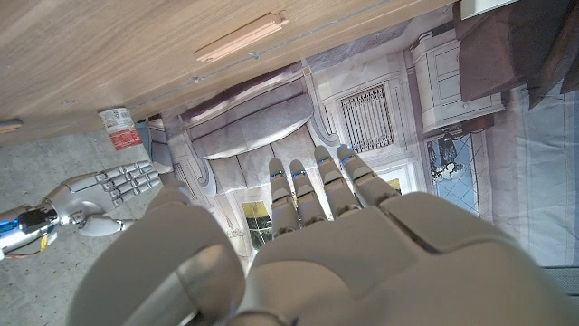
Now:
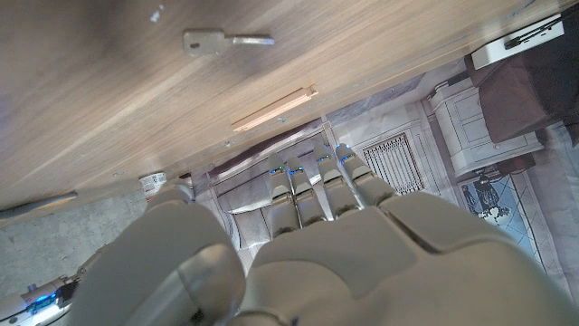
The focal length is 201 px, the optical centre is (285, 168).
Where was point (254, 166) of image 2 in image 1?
[230, 110]
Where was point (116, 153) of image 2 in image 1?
[54, 71]
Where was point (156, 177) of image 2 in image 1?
[118, 112]
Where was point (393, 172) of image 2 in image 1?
[367, 125]
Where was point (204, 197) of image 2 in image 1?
[177, 142]
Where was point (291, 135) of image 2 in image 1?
[269, 79]
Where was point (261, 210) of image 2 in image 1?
[237, 157]
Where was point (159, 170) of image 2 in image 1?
[121, 105]
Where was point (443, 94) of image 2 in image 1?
[426, 46]
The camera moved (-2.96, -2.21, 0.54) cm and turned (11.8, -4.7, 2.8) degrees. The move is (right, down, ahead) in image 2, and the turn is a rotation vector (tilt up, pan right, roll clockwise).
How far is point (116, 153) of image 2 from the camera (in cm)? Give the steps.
In image 1: (54, 71)
Lens distortion: small, but non-square pixels can throw off triangulation
Depth by eye ≈ 28.4 cm
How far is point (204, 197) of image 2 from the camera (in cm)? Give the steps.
In image 1: (177, 142)
Lens distortion: small
With the camera's turn undone = (177, 142) rotated by (-11.8, 4.7, -2.8) degrees = (198, 188)
Shift in y = 188 - 197 = -9 px, too small to triangulate
Depth by eye ≈ 96.3 cm
